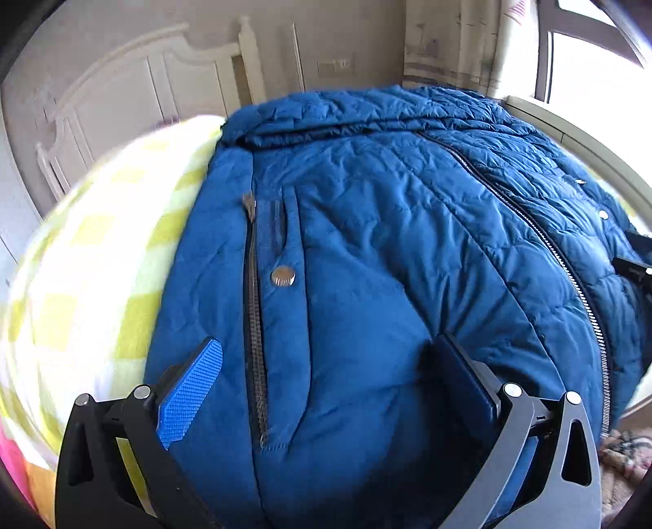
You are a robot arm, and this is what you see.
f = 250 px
Q1. Camera-to-spot at (427, 383) range? Answer in a sentence.
A1. The spot at (427, 383) sits about 9.3 centimetres away.

Q2. How much depth separates the spot at (254, 345) from the spot at (269, 173)? Tell me briefly.
A2. by 10.5 centimetres

Q3. Which of the spot at (135, 375) and the spot at (206, 418) is at the greater distance from the camera? Tell me briefly.
A3. Probably the spot at (135, 375).

Q4. How far back from the spot at (497, 263) is the spot at (475, 98) along the optical axis? Answer in a sentence.
A4. I'd say 18.9 centimetres.

Q5. The spot at (206, 418) is how far from the spot at (135, 375)? Tell me briefly.
A5. Estimated: 7.7 centimetres.

Q6. What's the length of the vector from the spot at (269, 173) to the spot at (475, 98)? Tell me briefly.
A6. approx 37.8 centimetres

